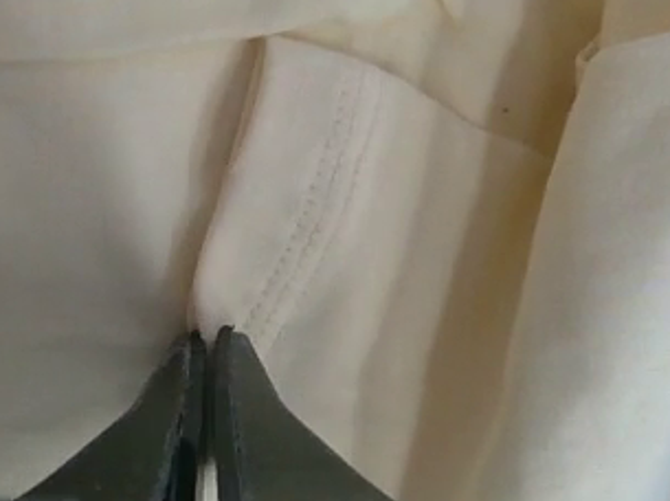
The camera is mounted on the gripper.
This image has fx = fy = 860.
(1) Which is closest to the camera between pixel (372, 240) and the yellow cloth seen at (53, 47)?
Solution: yellow cloth seen at (53, 47)
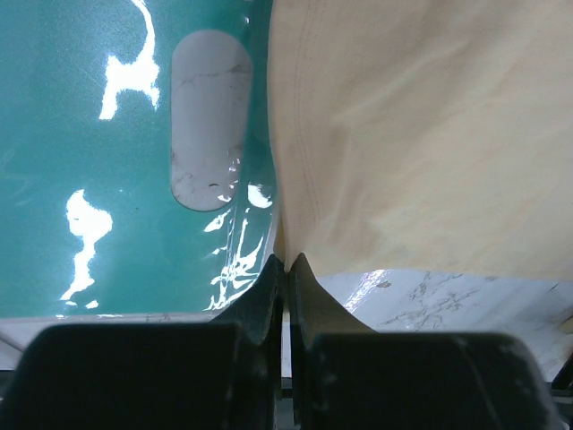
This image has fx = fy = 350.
(2) Which is closest to the camera between pixel (202, 262) and pixel (148, 219)?
Solution: pixel (148, 219)
